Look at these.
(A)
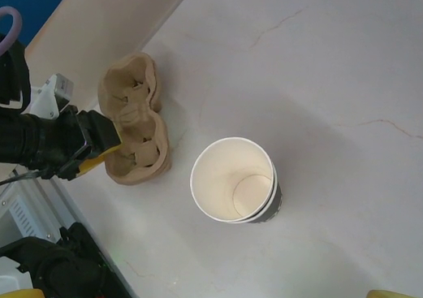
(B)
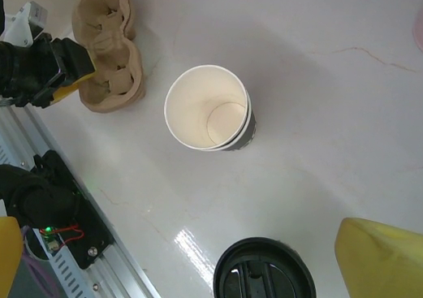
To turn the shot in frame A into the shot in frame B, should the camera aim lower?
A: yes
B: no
A
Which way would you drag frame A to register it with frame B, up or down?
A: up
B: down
A
